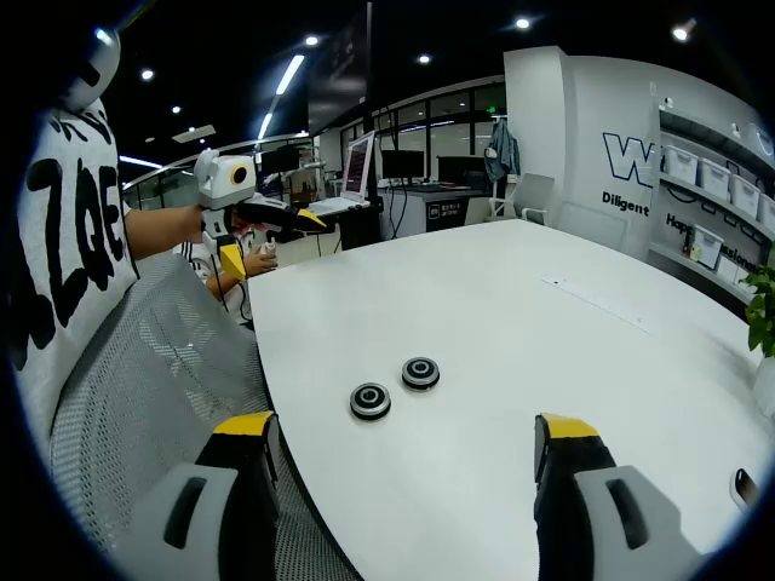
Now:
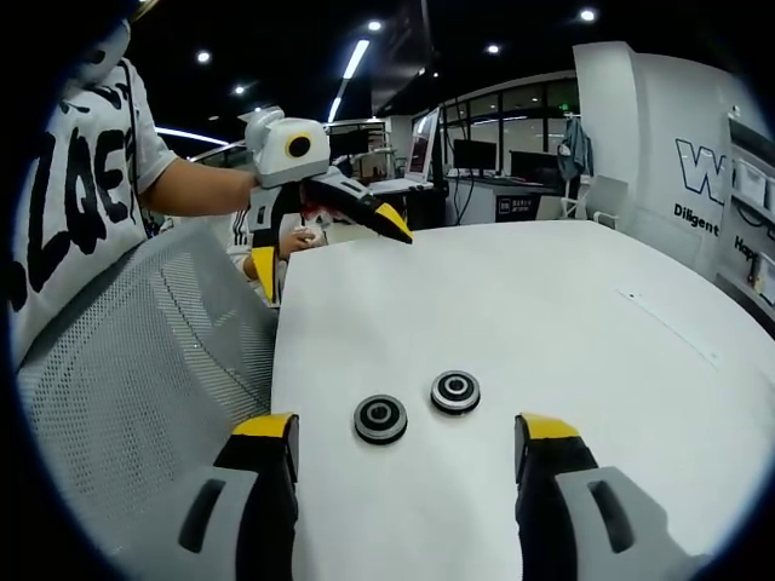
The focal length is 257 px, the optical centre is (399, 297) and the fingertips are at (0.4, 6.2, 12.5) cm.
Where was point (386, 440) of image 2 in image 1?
[377, 415]
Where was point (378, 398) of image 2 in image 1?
[366, 385]
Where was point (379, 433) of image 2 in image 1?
[372, 410]
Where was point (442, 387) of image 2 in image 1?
[410, 370]
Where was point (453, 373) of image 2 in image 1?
[417, 359]
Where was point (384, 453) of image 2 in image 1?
[377, 425]
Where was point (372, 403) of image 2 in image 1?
[362, 389]
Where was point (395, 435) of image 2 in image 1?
[383, 410]
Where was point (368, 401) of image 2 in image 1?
[359, 388]
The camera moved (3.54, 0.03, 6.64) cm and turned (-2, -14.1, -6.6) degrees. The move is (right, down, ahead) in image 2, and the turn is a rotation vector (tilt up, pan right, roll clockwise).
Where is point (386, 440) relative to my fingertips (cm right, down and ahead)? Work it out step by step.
Same point in image 1: (377, 415)
Lens distortion: significant, but it mostly cancels in the depth
With the camera's turn undone = (377, 415) rotated by (2, 14.1, 6.6) degrees = (428, 405)
Disparity in x = 428 - 386 = 42 px
Pixels from centre = 428 - 399 = 29 px
Depth = (focal length · move right - pixels from centre · move ahead) / disparity = (257 · 3.54 - 29 · 6.64) / 42 = (909.78 - 192.56) / 42 = 717.22 / 42 = 17.1 cm
Right of the camera ≈ -1.0 cm
Down from the camera ≈ 10.7 cm
From the fingertips = (right, down, depth) - fingertips = (-1.0, 10.7, 17.1) - (0.4, 6.2, 12.5) = (-1.4, 4.5, 4.6) cm
Is that point where the fingertips would close? no
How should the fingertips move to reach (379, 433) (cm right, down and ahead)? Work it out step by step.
Same point in image 1: (372, 410)
Lens distortion: small
With the camera's turn undone = (372, 410) rotated by (2, 14.1, 6.6) degrees = (423, 399)
Disparity in x = 423 - 379 = 44 px
Pixels from centre = 423 - 399 = 24 px
Depth = (focal length · move right - pixels from centre · move ahead) / disparity = (257 · 3.54 - 24 · 6.64) / 44 = (909.78 - 159.36) / 44 = 750.42 / 44 = 17.1 cm
Right of the camera ≈ -1.5 cm
Down from the camera ≈ 10.1 cm
From the fingertips = (right, down, depth) - fingertips = (-1.5, 10.1, 17.1) - (0.4, 6.2, 12.5) = (-1.9, 3.9, 4.6) cm
Is that point where the fingertips would close? no
